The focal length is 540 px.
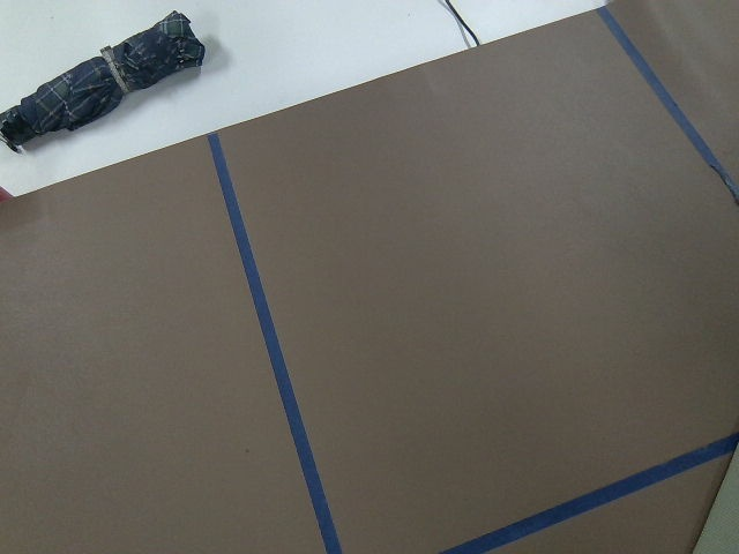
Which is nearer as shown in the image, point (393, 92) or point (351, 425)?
point (351, 425)

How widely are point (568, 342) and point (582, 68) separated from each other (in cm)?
26.7

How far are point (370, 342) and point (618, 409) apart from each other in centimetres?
18.8

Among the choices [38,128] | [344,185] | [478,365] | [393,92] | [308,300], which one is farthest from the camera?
[38,128]

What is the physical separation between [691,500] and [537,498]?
0.340ft

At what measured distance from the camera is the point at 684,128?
0.472 m

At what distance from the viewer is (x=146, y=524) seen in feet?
1.244

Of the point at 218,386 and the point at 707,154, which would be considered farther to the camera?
the point at 707,154

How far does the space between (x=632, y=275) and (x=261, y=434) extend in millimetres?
312

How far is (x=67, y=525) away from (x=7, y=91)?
0.544 metres

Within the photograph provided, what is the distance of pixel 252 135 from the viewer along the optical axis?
49.6cm

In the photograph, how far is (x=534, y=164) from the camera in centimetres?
46.8

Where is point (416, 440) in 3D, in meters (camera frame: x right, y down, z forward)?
(0.033, 0.116, 0.389)

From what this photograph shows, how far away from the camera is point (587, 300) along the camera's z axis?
0.420m

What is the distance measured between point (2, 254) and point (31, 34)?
39.6 centimetres

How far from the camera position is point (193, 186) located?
480mm

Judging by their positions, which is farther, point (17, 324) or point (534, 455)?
point (17, 324)

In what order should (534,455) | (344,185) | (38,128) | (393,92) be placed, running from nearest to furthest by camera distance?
(534,455) → (344,185) → (393,92) → (38,128)

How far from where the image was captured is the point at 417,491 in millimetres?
377

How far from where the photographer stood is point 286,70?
0.652 m

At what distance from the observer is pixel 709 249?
42.9 centimetres

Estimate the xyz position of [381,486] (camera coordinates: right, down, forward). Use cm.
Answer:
(0.8, 14.6, 37.9)

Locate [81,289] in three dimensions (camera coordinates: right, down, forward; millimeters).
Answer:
(-242, 8, 450)
